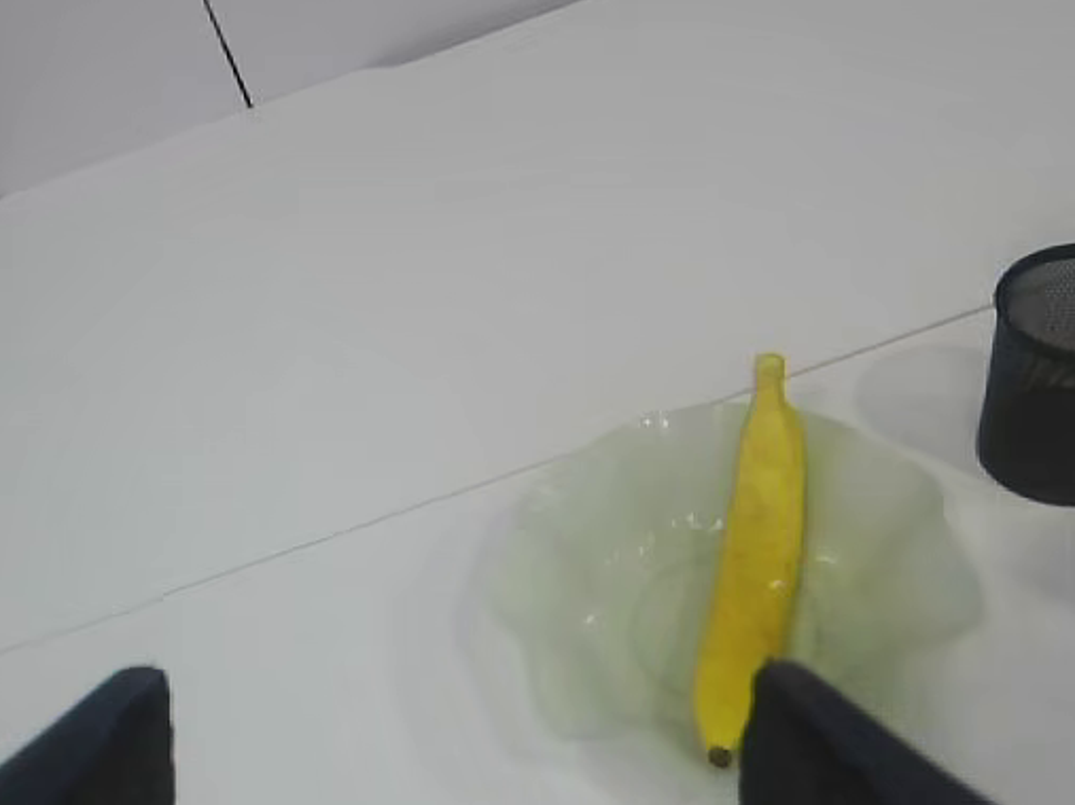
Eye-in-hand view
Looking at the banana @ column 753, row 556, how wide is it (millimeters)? Around 39 mm.
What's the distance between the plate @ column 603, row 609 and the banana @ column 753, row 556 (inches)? Around 3.3 in.
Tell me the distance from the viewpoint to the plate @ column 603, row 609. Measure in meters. Around 0.553 m.
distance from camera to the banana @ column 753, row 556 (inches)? Around 20.3 in.
